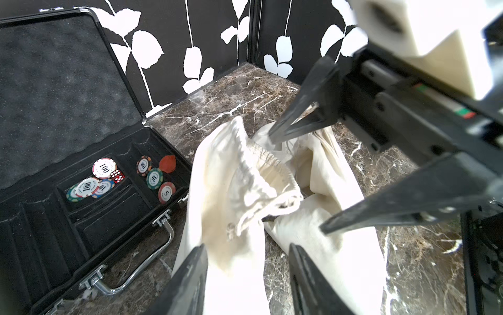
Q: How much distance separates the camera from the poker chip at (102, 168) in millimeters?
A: Approximately 355 mm.
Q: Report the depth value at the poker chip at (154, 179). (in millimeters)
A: The depth is 346 mm.
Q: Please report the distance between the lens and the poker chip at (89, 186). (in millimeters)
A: It's roughly 337 mm from the lens.
